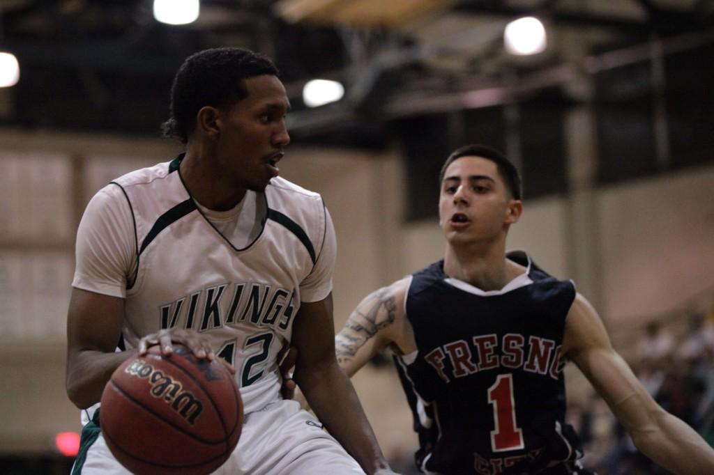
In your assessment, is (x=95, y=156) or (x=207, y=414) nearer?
(x=207, y=414)

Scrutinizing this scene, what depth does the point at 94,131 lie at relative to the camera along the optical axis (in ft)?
59.5

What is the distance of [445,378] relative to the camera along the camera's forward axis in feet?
15.1

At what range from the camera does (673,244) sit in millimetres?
15656

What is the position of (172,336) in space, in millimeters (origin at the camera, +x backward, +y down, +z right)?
(-2928, 276, -512)

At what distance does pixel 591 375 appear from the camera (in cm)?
464

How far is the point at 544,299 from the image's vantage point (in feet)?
15.3

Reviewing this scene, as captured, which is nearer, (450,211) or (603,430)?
(450,211)

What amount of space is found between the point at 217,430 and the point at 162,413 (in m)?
0.17

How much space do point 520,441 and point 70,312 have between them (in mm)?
2166

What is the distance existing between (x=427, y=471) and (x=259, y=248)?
5.53ft

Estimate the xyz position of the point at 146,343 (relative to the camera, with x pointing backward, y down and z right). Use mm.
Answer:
(-2920, 292, -584)

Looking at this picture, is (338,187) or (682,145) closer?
(682,145)

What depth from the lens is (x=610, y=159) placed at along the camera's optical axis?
54.9 feet

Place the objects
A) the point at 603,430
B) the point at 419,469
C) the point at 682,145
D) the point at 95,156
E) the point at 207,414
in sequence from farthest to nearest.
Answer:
the point at 95,156 → the point at 682,145 → the point at 603,430 → the point at 419,469 → the point at 207,414

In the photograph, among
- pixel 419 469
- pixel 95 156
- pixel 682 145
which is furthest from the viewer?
pixel 95 156

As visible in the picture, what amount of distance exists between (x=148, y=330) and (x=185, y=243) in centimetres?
30

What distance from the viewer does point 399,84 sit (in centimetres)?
1469

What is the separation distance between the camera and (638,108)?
642 inches

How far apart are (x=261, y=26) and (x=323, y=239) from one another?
13650 millimetres

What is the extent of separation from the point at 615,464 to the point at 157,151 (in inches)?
454

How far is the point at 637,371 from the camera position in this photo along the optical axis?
45.8 feet

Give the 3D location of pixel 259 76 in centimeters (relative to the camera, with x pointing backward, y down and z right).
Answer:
(-334, -51, -31)
